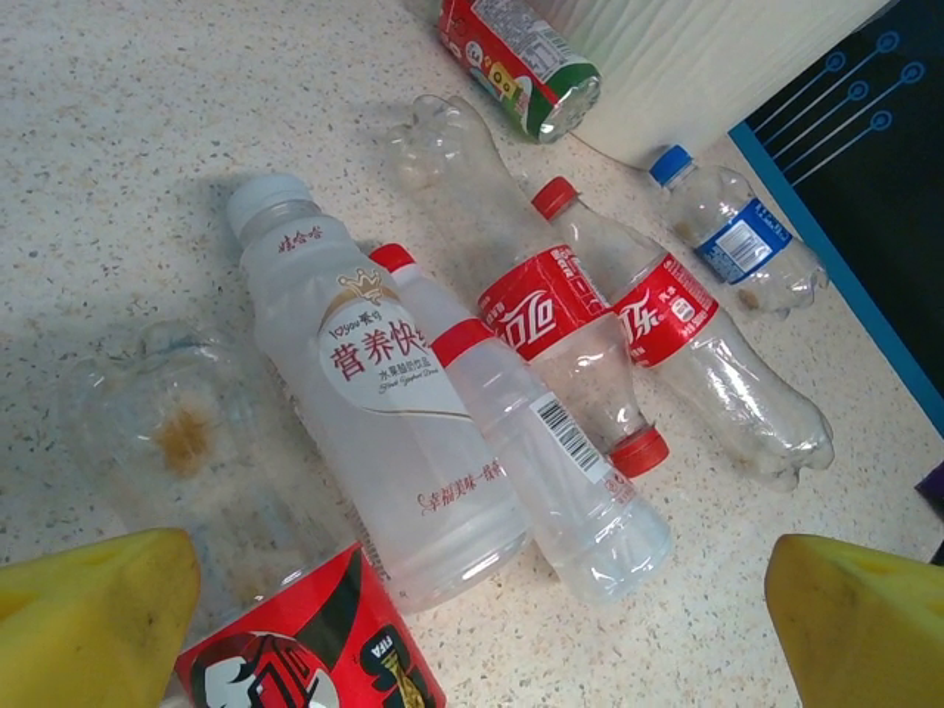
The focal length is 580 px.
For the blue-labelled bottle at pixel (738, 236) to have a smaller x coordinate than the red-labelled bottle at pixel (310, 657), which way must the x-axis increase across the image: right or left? left
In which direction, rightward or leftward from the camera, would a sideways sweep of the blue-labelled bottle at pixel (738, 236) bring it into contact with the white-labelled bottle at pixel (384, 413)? leftward
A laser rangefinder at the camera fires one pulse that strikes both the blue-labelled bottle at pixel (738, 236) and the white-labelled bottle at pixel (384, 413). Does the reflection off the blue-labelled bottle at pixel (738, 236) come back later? yes
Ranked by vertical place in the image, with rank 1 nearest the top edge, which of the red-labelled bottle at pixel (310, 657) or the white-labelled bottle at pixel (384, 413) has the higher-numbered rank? the red-labelled bottle
